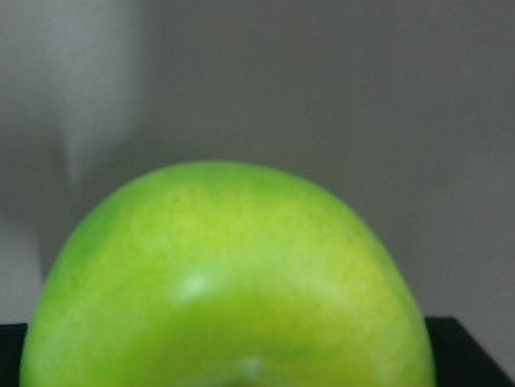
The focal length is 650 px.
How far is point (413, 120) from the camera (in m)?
0.17
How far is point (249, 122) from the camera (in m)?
0.17
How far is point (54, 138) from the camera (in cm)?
17.6
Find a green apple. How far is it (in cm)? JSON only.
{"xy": [221, 299], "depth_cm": 12.5}
